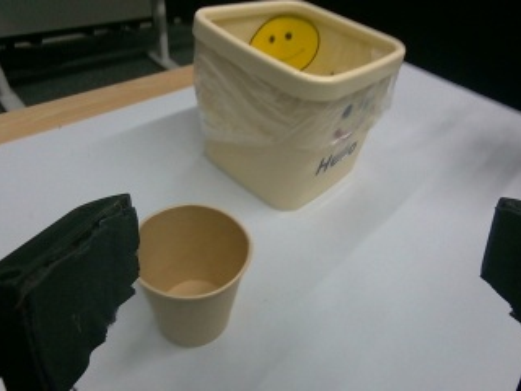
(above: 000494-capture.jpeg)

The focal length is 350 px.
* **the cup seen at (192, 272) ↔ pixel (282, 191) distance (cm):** 11.7
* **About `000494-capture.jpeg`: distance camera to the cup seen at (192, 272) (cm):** 28.4
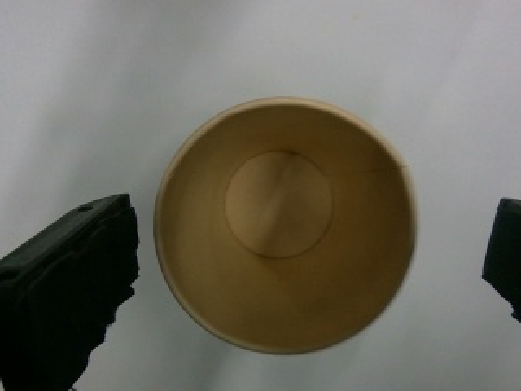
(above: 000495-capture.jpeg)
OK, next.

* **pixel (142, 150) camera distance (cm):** 17.7
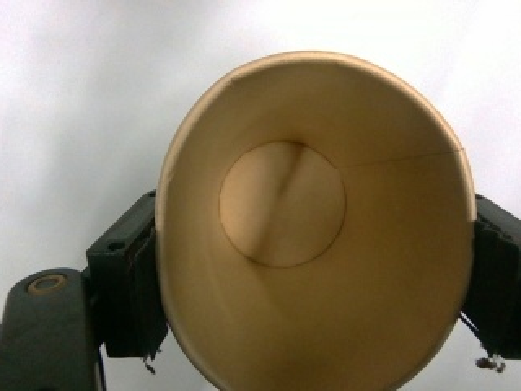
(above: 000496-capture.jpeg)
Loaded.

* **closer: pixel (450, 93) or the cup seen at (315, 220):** cup seen at (315, 220)
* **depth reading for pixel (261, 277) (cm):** 13.6
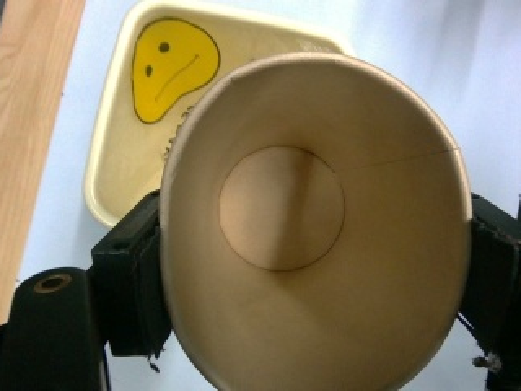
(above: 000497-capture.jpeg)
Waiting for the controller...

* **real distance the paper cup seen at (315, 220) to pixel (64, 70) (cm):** 38.1
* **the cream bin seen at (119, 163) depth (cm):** 25.2
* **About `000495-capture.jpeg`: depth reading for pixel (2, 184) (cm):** 18.0
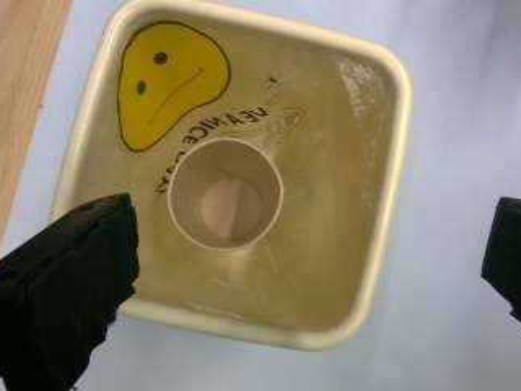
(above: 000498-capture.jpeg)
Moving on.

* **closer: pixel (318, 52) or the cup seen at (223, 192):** pixel (318, 52)
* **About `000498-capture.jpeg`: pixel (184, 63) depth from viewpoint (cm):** 21.1
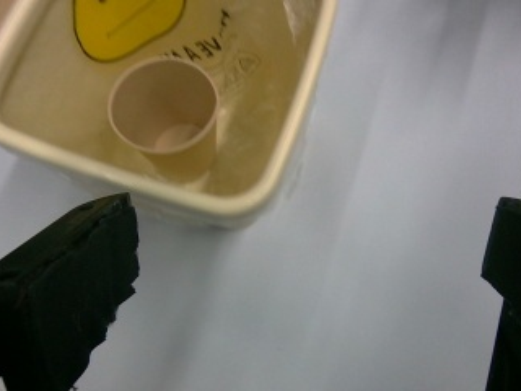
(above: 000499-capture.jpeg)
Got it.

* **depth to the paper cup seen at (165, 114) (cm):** 30.2
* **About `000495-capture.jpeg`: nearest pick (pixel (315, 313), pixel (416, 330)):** pixel (315, 313)
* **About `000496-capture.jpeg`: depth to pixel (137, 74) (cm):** 16.2
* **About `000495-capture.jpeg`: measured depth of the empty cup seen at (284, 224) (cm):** 17.8
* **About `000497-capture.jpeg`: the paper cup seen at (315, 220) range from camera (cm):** 14.4
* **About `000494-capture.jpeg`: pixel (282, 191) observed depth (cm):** 34.6
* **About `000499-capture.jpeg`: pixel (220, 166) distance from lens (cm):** 32.0
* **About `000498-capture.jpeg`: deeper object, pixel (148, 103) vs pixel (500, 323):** pixel (500, 323)
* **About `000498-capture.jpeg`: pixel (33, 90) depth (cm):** 34.3
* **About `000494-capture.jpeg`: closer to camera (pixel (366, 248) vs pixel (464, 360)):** pixel (464, 360)
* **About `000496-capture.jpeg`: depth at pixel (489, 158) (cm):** 17.3
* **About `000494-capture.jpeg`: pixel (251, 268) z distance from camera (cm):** 30.7
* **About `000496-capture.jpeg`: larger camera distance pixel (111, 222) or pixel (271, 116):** pixel (111, 222)
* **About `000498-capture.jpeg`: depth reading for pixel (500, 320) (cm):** 30.8
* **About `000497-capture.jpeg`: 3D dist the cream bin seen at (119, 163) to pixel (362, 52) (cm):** 27.6
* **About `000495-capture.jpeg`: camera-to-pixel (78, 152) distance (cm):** 17.8
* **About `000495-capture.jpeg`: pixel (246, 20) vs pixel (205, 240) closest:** pixel (205, 240)
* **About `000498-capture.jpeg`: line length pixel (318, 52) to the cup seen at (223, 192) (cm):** 15.5
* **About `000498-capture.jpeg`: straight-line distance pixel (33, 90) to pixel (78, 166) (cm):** 23.0
